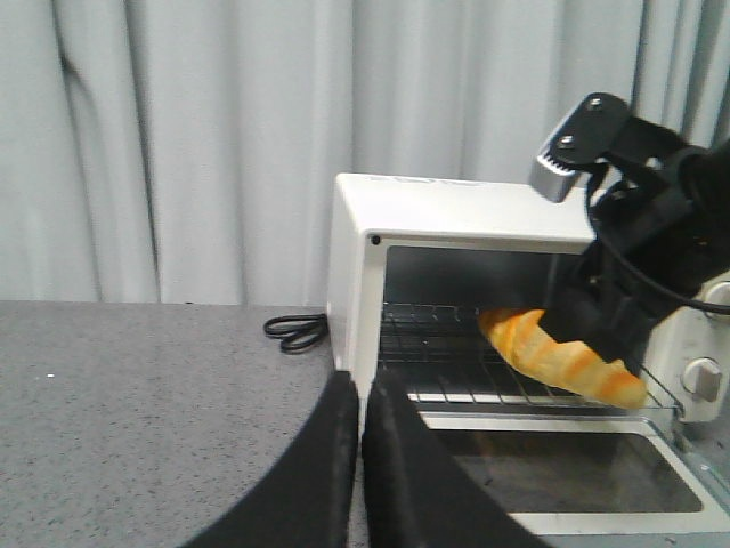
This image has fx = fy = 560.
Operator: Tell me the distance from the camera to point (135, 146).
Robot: Roughly 26.2 inches.
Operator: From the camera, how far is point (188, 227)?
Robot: Roughly 27.6 inches.
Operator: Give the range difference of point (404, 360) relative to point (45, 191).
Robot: Roughly -3.8 inches.
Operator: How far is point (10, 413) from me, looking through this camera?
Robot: Roughly 19.6 inches.
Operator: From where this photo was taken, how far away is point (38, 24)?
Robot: Roughly 23.9 inches.
